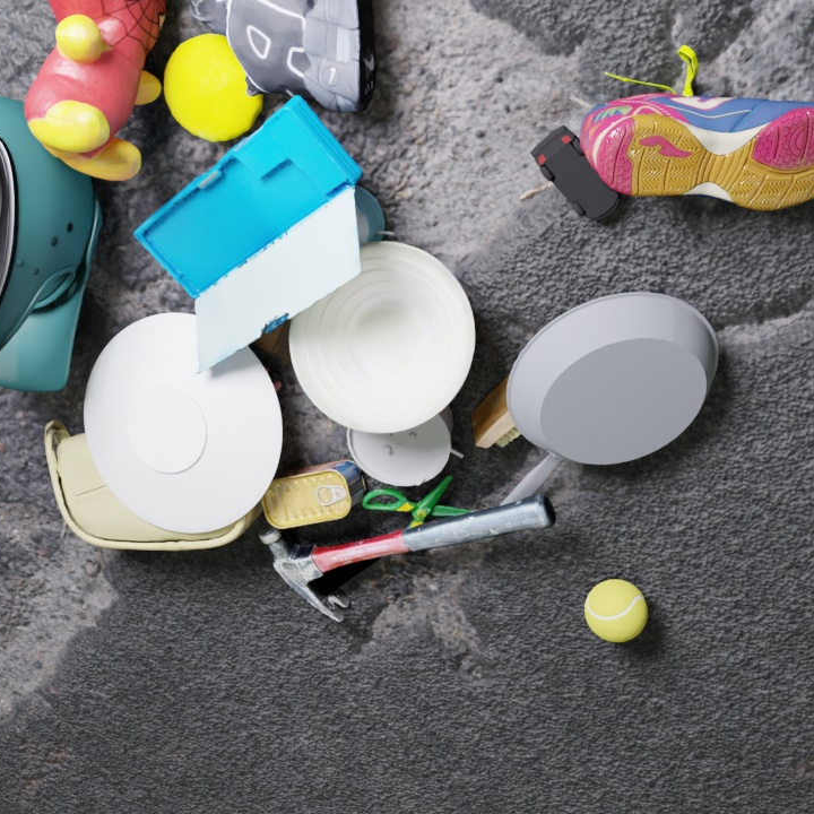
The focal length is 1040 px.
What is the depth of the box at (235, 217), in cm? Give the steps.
Endpoints: (299, 97), (198, 371)
Physical span ~ 27.0 cm
Apparent span = sqrt((299 - 198)**2 + (371 - 97)**2) = 292 px
Distance from the camera = focal length * physical span / apparent span = 1040 * 27.0 / 292 = 96.2 cm
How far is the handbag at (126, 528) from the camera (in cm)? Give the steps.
Endpoints: (43, 427), (256, 519)
Physical span ~ 25.4 cm
Apparent span = sqrt((256 - 43)**2 + (519 - 427)**2) = 232 px
Distance from the camera = focal length * physical span / apparent span = 1040 * 25.4 / 232 = 113.9 cm
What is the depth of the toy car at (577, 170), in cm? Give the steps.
Endpoints: (545, 136), (606, 217)
Physical span ~ 8.9 cm
Apparent span = sqrt((606 - 545)**2 + (217 - 136)**2) = 101 px
Distance from the camera = focal length * physical span / apparent span = 1040 * 8.9 / 101 = 91.6 cm
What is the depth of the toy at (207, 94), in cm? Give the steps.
Endpoints: (180, 44), (238, 137)
Physical span ~ 10.0 cm
Apparent span = sqrt((238 - 180)**2 + (137 - 44)**2) = 110 px
Distance from the camera = focal length * physical span / apparent span = 1040 * 10.0 / 110 = 94.5 cm
